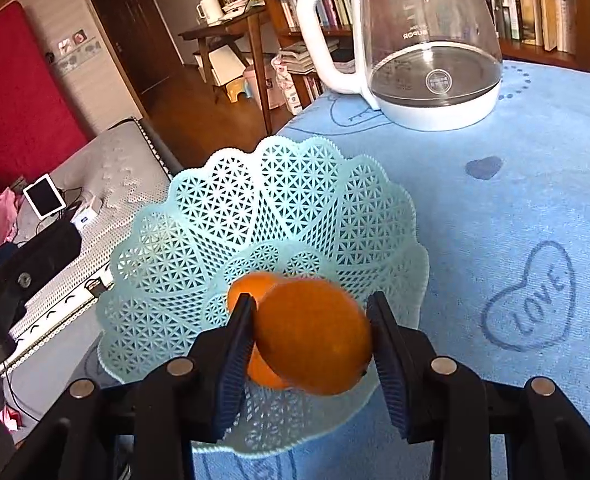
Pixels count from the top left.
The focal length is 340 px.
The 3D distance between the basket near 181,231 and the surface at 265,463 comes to 7.1 inches.
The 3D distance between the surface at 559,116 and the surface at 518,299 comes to 8.6 inches.
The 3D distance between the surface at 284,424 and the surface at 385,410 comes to 2.2 inches.
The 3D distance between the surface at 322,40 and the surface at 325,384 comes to 12.6 inches.
